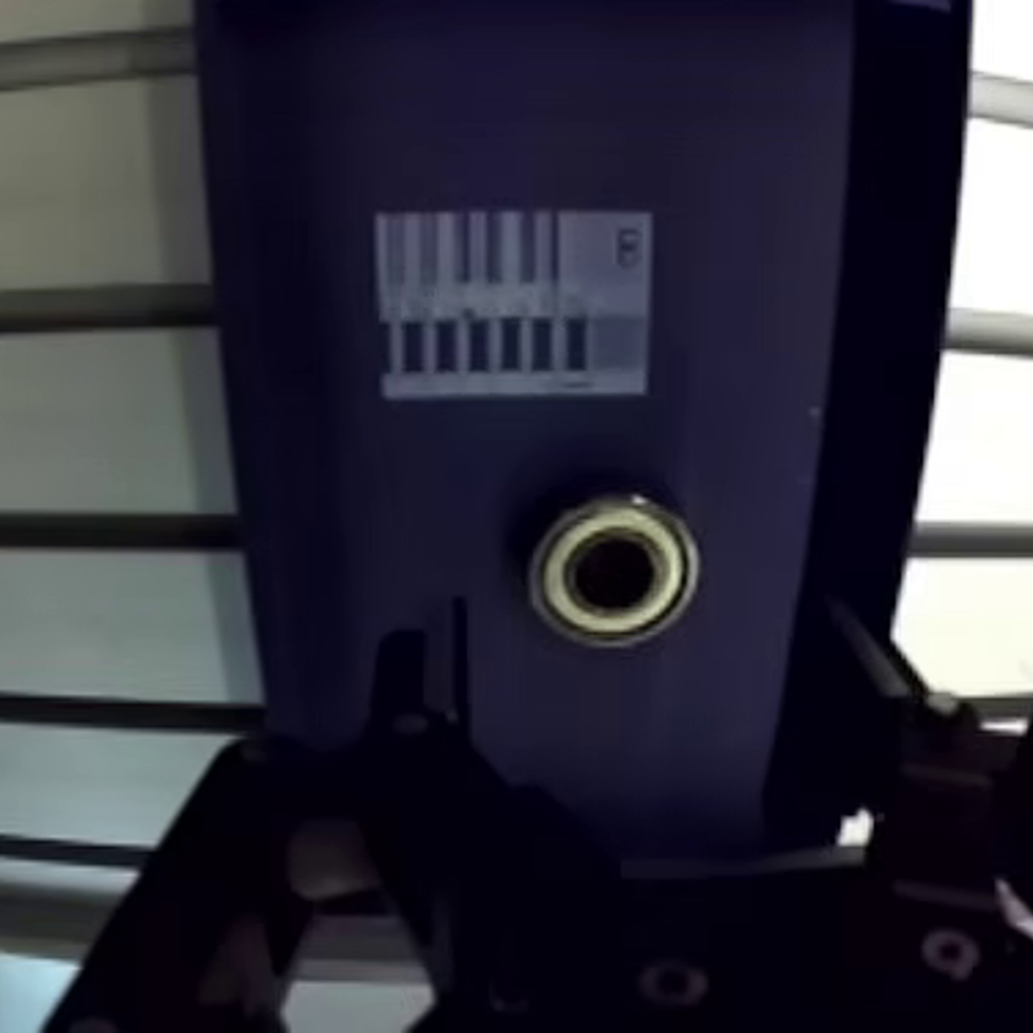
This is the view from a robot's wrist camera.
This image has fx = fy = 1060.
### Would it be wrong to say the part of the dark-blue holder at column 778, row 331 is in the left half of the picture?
yes

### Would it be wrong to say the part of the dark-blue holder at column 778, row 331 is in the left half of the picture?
yes

